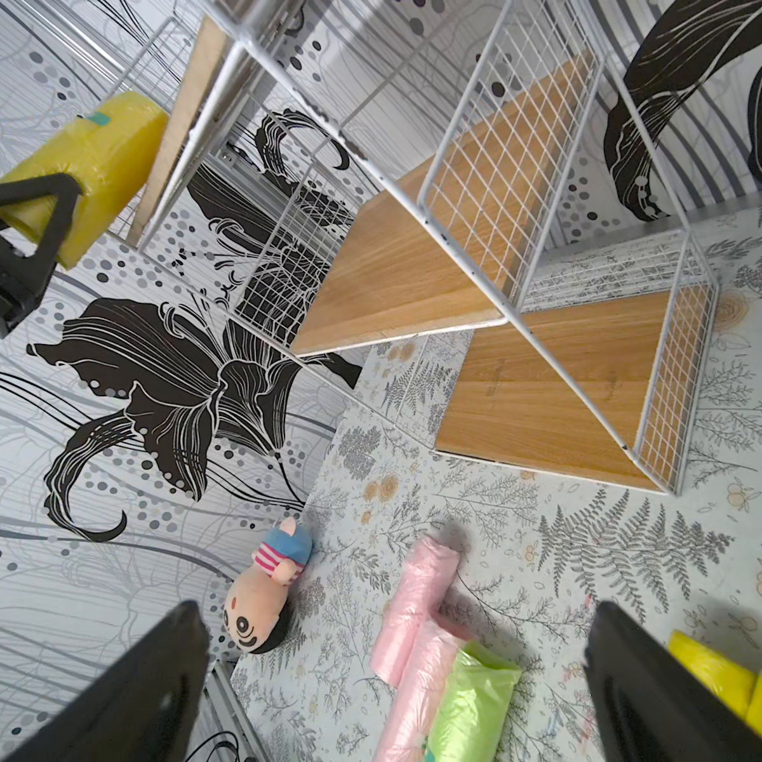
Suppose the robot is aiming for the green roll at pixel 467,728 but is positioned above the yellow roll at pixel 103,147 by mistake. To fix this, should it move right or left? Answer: Right
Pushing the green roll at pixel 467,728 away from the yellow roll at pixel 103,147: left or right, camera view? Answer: Right
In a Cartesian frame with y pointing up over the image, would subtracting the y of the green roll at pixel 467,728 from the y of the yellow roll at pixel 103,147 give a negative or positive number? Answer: Positive
